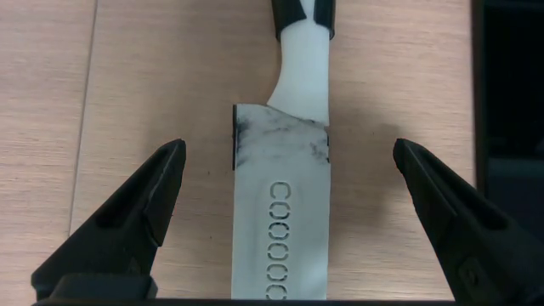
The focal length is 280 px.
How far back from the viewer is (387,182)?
0.155 meters

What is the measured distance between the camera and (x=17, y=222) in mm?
152

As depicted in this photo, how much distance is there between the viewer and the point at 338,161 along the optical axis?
15.7cm

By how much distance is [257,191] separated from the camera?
12.4 cm

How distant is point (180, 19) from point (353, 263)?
6.84 inches

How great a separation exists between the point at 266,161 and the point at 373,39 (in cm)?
10.5

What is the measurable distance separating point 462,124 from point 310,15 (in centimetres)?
10.8

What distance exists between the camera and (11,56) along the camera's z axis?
163mm

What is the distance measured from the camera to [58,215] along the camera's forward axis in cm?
15.2

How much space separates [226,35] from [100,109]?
86mm

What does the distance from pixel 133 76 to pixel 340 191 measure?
13.7cm

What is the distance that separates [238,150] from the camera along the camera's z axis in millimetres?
126

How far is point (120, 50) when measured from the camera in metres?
0.164

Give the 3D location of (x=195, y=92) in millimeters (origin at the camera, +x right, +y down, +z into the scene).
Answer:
(-44, -35, 161)

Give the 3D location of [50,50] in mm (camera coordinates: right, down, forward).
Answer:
(-132, -61, 164)

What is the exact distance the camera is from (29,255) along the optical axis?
0.491ft

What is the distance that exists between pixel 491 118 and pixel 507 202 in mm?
49

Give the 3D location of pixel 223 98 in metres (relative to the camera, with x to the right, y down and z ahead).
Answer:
(-0.027, -0.031, 0.161)
